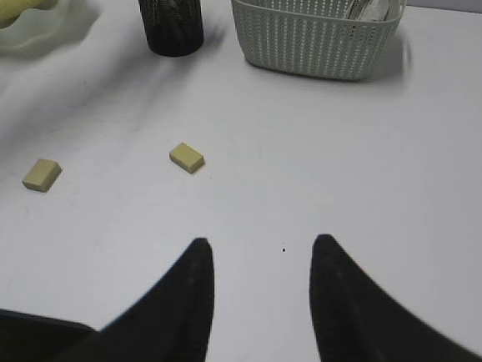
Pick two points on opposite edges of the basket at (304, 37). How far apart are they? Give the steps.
Real size ≈ 17.5 cm
Edges: (238, 39), (389, 39)
Size in pixels = 389 - 238 = 151 px
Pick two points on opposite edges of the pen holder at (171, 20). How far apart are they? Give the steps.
Real size ≈ 7.3 cm
Edges: (144, 27), (203, 27)
Size in pixels = 203 - 144 = 59 px
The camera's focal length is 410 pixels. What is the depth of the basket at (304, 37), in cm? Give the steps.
Depth = focal length * real size / size in pixels = 410 * 17.5 / 151 = 47.5 cm
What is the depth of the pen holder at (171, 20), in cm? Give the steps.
Depth = focal length * real size / size in pixels = 410 * 7.3 / 59 = 50.7 cm
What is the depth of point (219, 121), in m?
0.46
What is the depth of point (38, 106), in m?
0.47
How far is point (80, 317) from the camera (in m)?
0.33
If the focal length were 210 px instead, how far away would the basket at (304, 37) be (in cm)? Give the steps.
Depth = focal length * real size / size in pixels = 210 * 17.5 / 151 = 24.3 cm
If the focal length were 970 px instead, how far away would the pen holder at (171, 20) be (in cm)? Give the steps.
Depth = focal length * real size / size in pixels = 970 * 7.3 / 59 = 120.0 cm
